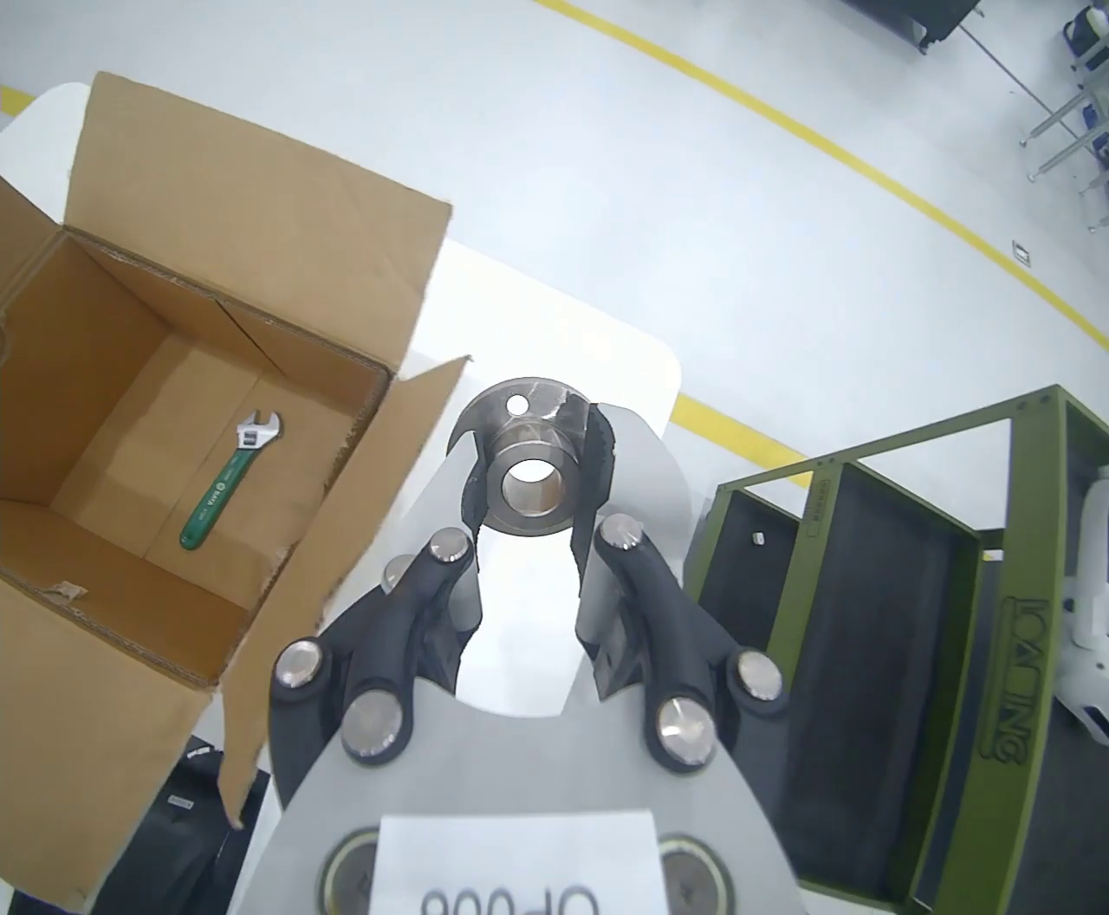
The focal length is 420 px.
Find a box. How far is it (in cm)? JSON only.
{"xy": [261, 217], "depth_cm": 28.8}
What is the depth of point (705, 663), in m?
0.066
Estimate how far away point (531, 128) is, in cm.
150.7
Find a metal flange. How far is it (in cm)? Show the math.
Position in the image: (513, 409)
Edge pixels: (506, 533), (525, 378)
Span in the image = sqrt((525 - 506)^2 + (533 - 378)^2) = 156 px
True span ≈ 5.0 cm
Distance from the camera = focal length * true span / span in the image = 420 * 5.0 / 156 = 13.5 cm
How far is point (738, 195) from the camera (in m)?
1.607
